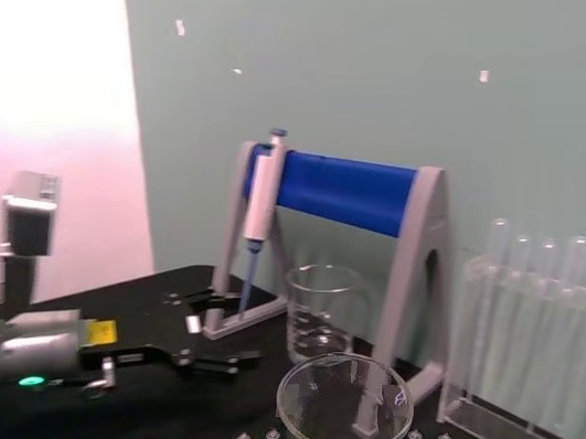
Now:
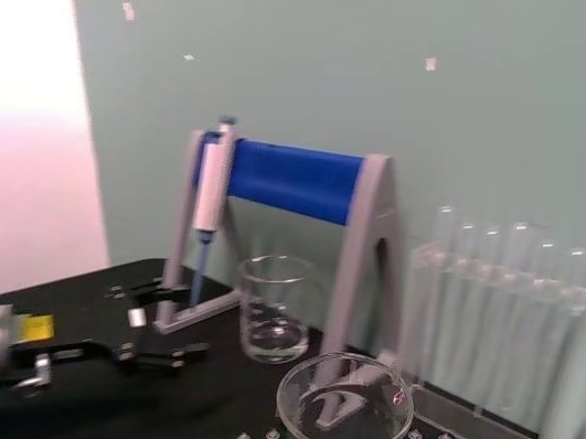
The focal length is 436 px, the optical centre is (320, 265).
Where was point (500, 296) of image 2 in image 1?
[556, 310]
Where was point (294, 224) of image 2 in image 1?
[339, 234]
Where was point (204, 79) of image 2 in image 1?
[253, 92]
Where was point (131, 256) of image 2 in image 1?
[176, 263]
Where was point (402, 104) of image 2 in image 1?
[454, 115]
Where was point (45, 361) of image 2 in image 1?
[110, 364]
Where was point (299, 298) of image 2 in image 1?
[345, 307]
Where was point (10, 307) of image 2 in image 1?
[79, 311]
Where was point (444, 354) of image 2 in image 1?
[493, 368]
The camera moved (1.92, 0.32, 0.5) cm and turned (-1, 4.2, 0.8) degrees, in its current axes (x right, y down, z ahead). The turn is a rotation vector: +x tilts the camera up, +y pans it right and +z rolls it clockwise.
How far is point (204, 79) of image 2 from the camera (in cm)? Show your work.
Same point in image 1: (253, 92)
Lens distortion: small
Without the rotation = (253, 92) rotated by (1, -4.2, -0.8) degrees = (217, 82)
Parallax in x = 217 - 204 = 13 px
Pixels from centre = 217 - 320 = -103 px
Depth = (focal length * move right - pixels from centre * move ahead) / parallax = (436 * 1.92 - (-103) * 0.5) / 13 = (837.12 - (-51.5)) / 13 = 888.62 / 13 = 68.4 cm
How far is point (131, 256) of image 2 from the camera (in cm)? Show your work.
Same point in image 1: (176, 263)
Lens distortion: small
Without the rotation = (176, 263) rotated by (1, -4.2, -0.8) degrees = (140, 258)
Parallax in x = 140 - 131 = 9 px, too small to triangulate
Depth: about 100.5 cm
